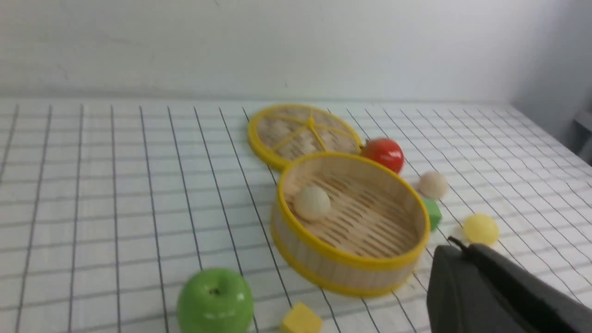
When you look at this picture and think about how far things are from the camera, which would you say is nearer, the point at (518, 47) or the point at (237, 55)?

point at (237, 55)

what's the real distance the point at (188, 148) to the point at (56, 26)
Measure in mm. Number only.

288

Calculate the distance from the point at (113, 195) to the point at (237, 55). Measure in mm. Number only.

376

